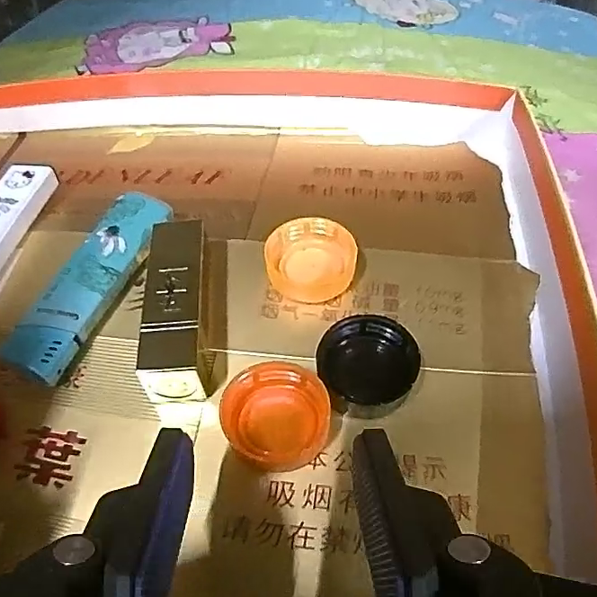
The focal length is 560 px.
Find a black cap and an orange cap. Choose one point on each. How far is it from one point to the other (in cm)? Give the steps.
Black cap: at (369, 360), depth ≈ 15.7 cm
Orange cap: at (274, 413), depth ≈ 15.5 cm
Gap in the image plane ≈ 3.1 cm
Depth gap = 15.7 − 15.5 = 0.2 cm
Total distance = √(gap in the image plane² + depth gap²) = √(3.1² + 0.2²) = 3.1 cm
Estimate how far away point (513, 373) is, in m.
0.163
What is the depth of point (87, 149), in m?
0.264
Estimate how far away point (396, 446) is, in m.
0.152
